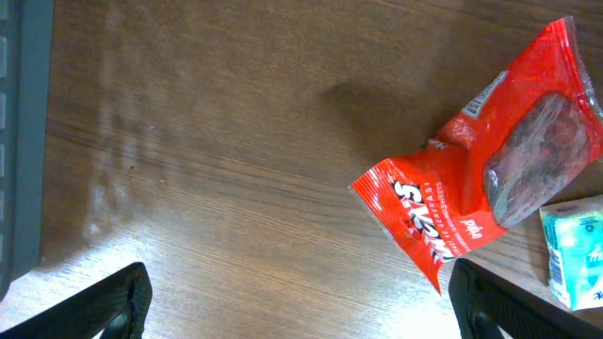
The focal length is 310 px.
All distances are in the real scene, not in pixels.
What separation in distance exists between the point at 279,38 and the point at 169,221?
0.592ft

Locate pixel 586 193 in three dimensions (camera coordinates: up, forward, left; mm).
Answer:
(-17, 224, -210)

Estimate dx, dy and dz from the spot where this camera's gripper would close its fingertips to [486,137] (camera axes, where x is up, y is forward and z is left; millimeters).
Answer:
(53, 86, -111)

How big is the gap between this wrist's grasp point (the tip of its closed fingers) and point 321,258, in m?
0.171

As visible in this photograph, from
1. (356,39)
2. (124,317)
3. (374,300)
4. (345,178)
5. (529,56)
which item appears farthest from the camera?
(374,300)

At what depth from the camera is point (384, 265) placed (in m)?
0.255

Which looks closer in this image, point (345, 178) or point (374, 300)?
point (345, 178)

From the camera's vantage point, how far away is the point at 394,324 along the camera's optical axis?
26.7 centimetres

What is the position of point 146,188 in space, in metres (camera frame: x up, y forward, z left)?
(-0.016, 0.264, 0.135)

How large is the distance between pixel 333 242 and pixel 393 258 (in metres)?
0.051

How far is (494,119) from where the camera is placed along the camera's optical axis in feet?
0.585

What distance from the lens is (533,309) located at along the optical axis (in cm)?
6.7

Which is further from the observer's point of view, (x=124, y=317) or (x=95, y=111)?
(x=95, y=111)

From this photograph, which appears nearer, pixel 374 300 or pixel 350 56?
pixel 350 56

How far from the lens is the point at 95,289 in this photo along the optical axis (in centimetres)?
7.3

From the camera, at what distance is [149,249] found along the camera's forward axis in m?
0.278

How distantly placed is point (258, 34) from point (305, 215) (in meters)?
0.145

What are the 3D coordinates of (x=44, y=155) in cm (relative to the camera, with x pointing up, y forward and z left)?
(1.3, 26.8, 22.8)

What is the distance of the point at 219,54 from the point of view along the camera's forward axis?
9.12 inches

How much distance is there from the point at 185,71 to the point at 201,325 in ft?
0.762

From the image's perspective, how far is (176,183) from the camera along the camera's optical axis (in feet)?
0.853

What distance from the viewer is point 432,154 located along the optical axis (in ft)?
0.630

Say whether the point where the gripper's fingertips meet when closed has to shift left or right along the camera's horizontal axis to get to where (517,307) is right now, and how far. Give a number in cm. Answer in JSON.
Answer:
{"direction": "right", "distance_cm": 5.0}

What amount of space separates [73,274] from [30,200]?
8.3 centimetres

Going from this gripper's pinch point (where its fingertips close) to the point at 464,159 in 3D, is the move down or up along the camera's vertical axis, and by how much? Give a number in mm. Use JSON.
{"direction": "up", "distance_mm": 40}

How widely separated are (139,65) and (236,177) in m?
0.116

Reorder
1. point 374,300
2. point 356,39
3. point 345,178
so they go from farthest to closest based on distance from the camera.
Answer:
1. point 374,300
2. point 345,178
3. point 356,39
